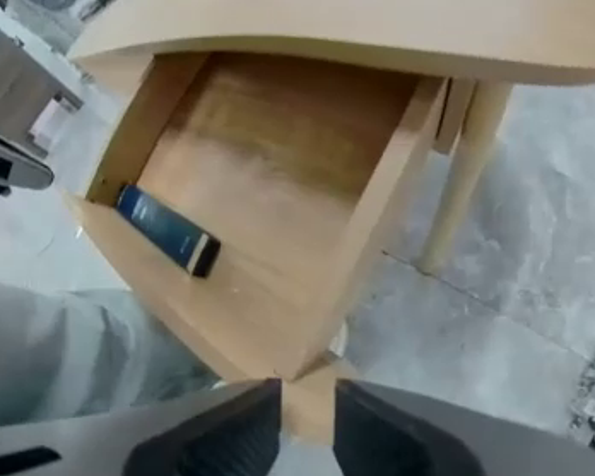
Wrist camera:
Question: I want the one farther from the camera, the table leg at (464,185) or point (404,96).
Answer: table leg at (464,185)

Question: Point (175,245) from the table leg at (464,185), distance? Answer in m.
Answer: 0.317

Question: Camera distance of point (395,69)? Answer in m.
Answer: 0.128

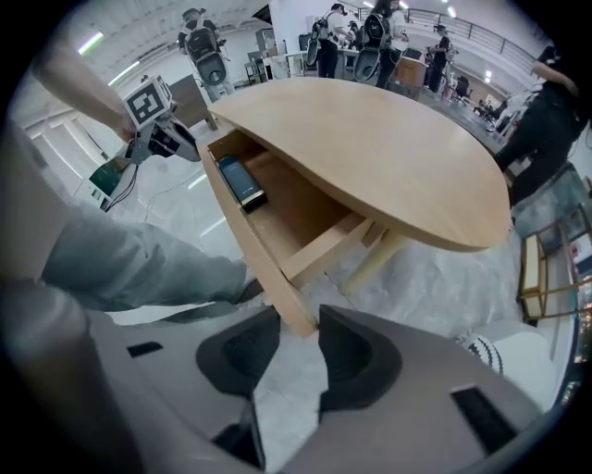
Question: I want the one farther from the camera, point (296,107) or point (270,130).
Answer: point (296,107)

Question: Point (380,262) from point (388,162), distance? Answer in m.
Answer: 0.178

Question: Camera distance of point (380,262)? Answer in m.
Answer: 0.231

